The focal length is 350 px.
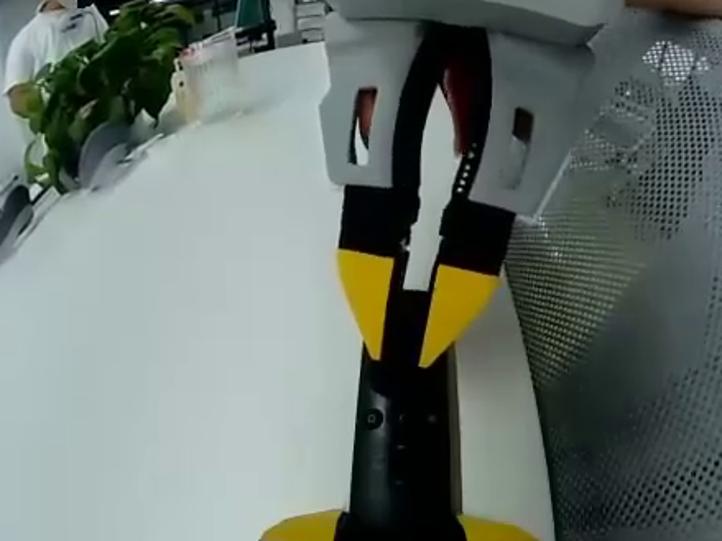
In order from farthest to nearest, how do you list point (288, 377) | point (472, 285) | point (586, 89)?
point (288, 377) > point (472, 285) > point (586, 89)

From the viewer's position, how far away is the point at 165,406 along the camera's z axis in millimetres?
153

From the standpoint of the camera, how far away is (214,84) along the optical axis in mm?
430

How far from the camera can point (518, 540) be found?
0.066 m

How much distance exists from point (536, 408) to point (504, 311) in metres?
0.057

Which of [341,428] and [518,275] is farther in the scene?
[518,275]

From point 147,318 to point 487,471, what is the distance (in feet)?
0.719

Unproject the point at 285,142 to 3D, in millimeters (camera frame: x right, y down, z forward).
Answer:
(-85, -145, 363)

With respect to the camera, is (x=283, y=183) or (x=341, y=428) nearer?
(x=341, y=428)

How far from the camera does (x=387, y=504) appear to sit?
0.333 feet

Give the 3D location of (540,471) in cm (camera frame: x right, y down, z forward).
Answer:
(7.5, 8.2, 11.3)

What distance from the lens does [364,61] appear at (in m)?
0.091

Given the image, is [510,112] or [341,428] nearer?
[510,112]

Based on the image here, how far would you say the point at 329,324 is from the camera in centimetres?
17.9

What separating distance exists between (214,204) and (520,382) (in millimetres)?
272

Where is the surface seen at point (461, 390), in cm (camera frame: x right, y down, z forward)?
(4.5, 5.4, 14.5)

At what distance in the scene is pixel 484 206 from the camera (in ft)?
0.333

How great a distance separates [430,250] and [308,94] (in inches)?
16.70

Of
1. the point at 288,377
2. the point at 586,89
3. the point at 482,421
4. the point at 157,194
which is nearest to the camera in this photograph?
the point at 586,89

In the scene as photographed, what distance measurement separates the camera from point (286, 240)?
0.234 metres

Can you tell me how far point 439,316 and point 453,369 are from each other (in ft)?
0.130

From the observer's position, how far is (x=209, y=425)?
0.474 feet
